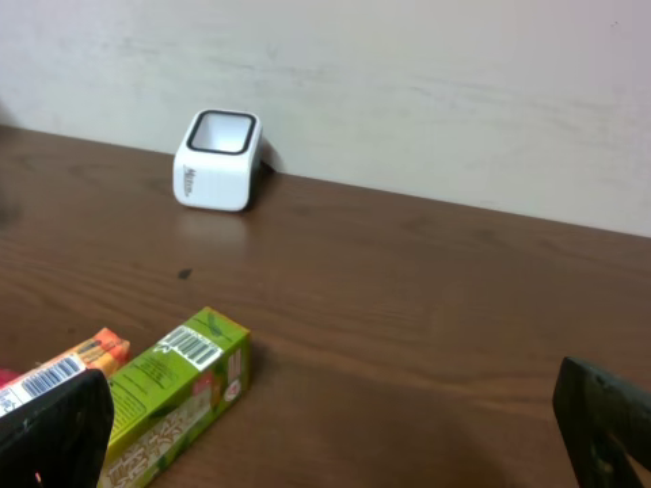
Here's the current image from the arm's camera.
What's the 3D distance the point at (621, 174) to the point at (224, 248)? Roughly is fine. 477 mm
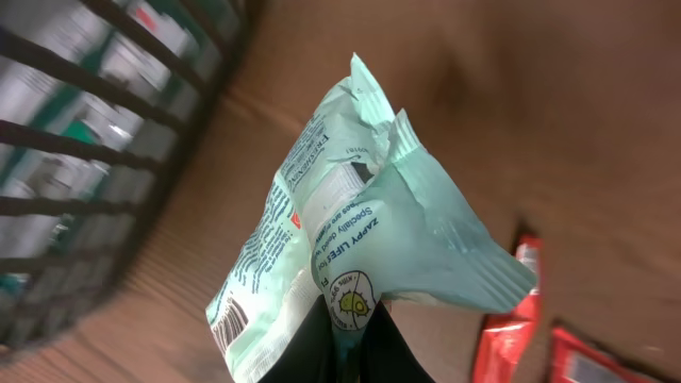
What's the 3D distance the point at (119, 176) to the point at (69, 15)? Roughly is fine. 109 mm
